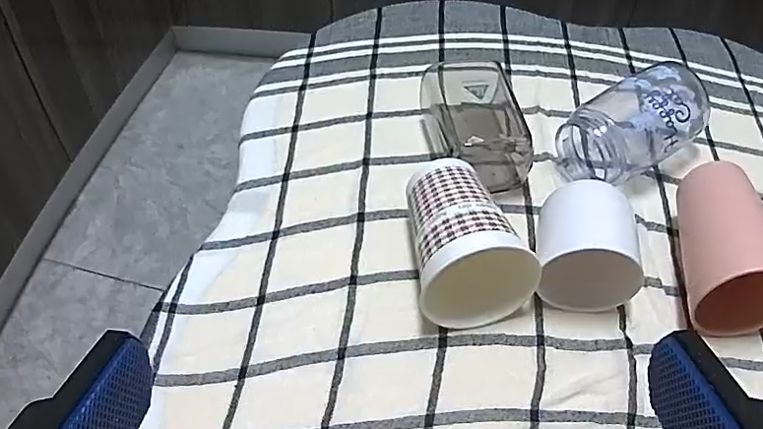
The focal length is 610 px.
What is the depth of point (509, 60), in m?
0.560
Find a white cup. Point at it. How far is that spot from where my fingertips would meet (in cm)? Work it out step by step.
Where the fingertips would meet: at (398, 321), depth ≈ 13.1 cm
White cup: at (590, 246), depth ≈ 33.5 cm
Forward = object depth - fingertip depth = 33.5 - 13.1 = 20.4 cm
Right of the fingertips ≈ 11.0 cm
Down from the fingertips ≈ 1.3 cm
Total distance = √(forward² + right² + down²) = √(20.4² + 11.0² + 1.3²) = 23.2 cm
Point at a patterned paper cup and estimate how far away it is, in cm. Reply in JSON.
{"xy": [468, 249], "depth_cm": 32.9}
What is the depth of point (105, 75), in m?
1.082
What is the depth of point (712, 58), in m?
0.568
